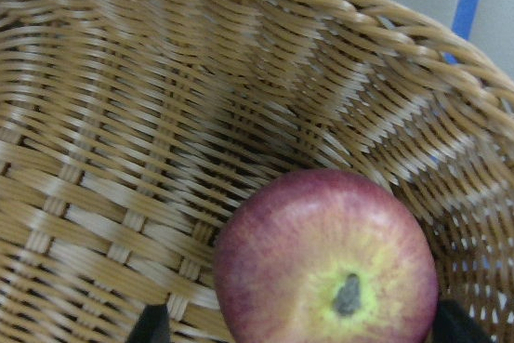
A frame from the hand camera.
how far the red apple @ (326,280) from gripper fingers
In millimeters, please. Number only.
32

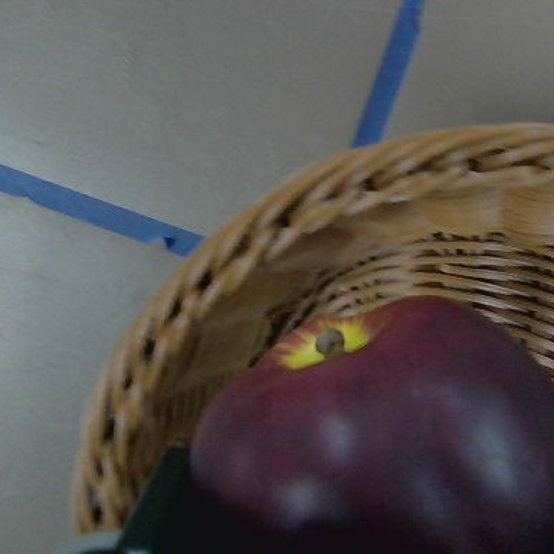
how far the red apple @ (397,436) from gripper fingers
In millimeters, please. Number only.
42

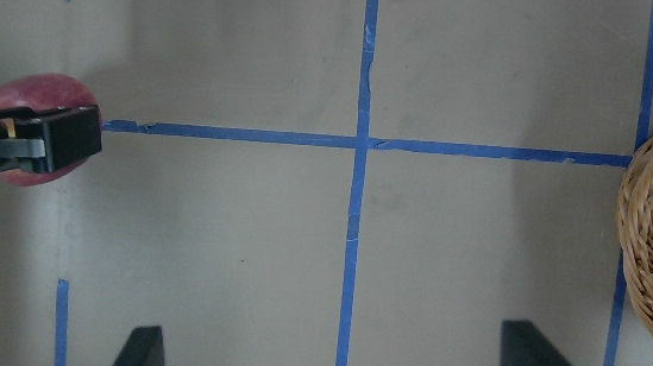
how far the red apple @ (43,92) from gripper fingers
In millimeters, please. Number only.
302

